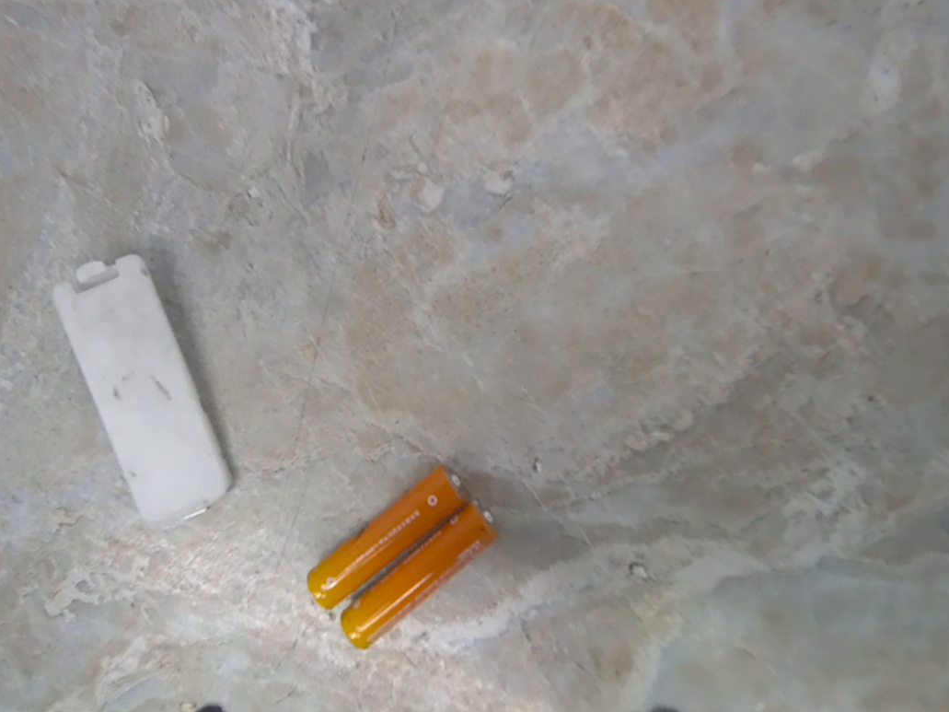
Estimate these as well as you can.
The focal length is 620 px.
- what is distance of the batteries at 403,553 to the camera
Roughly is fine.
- 15 cm
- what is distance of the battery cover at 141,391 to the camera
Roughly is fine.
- 15 cm
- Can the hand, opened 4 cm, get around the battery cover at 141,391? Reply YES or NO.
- YES
